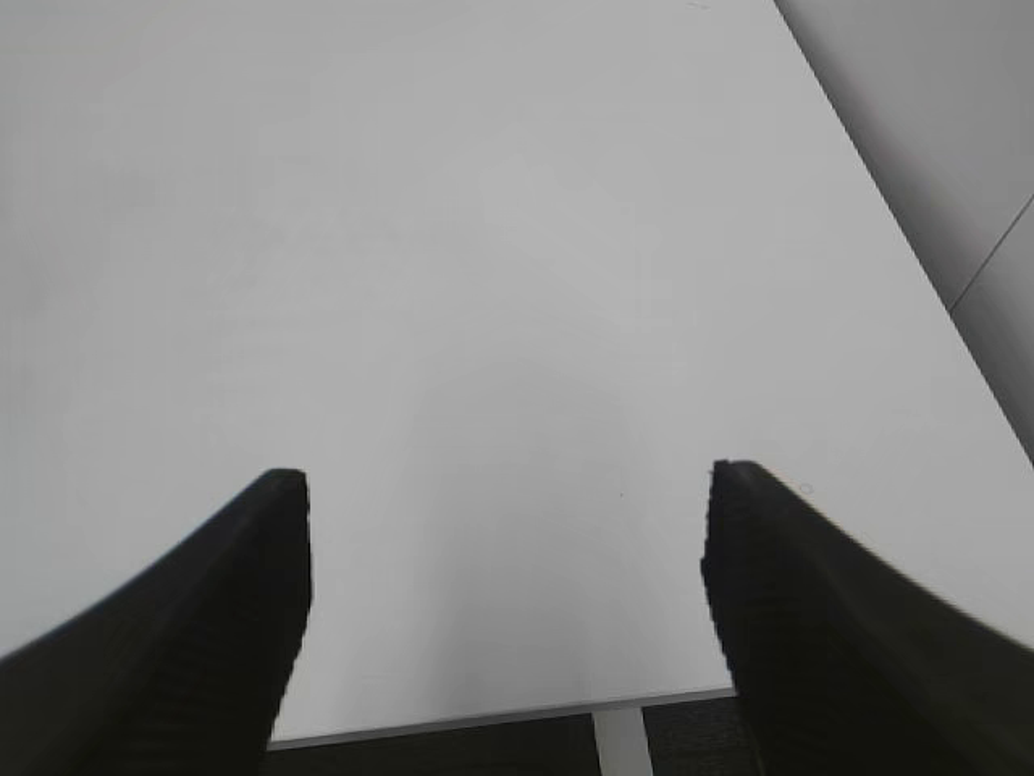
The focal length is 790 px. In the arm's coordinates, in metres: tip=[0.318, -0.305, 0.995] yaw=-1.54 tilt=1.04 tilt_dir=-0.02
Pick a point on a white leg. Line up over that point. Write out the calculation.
White leg: at (617, 744)
Where the gripper would land: (458, 764)
Error right in the picture ≈ 0.065 m
Error up in the picture ≈ 0.009 m
Picture right, in the arm's axes = (cos(yaw), sin(yaw)) = (cos(-1.54), sin(-1.54)) = (0.031, -1.000)
Picture up, in the arm's axes = (-sin(yaw), cos(yaw)) = (1.000, 0.031)
Move = error right × picture right + error up × picture up = 0.065 × (0.031, -1.000) + 0.009 × (1.000, 0.031) = (0.011, -0.065) m
New position = tip + move = (0.318, -0.305) + (0.011, -0.065) = (0.329, -0.370) m
Length of the move = √(0.011² + (-0.065)²) = 0.066 m
Lined up before moving (within 0.02 m)? 0.066 ≥ 0.02, so no
